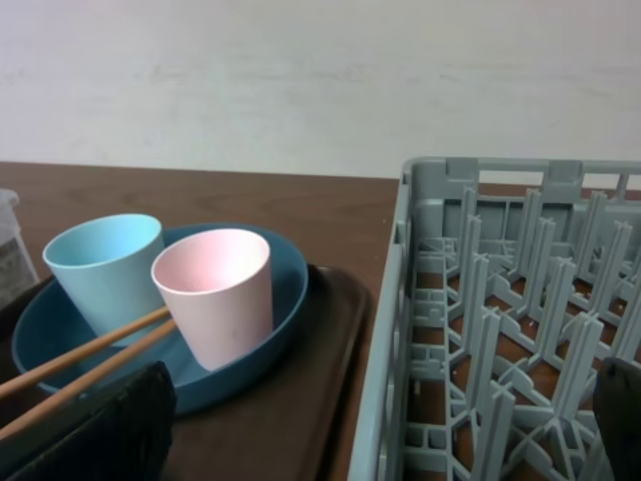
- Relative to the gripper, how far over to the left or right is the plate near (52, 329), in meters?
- Around 0.232 meters left.
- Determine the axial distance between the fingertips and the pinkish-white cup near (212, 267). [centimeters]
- Still 20.3 centimeters.
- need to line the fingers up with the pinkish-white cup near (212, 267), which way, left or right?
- Confirmed: left.
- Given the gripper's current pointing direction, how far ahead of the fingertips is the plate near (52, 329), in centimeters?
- Looks like 18.0 centimeters.
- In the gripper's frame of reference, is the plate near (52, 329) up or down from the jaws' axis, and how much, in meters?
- It's 0.116 meters down.
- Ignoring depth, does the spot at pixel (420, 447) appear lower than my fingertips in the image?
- Yes.
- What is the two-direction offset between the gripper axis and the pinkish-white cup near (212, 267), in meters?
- Move 0.118 meters left and 0.078 meters down.
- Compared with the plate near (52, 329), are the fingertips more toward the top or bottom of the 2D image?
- The fingertips are closer to the bottom edge than the plate near (52, 329).
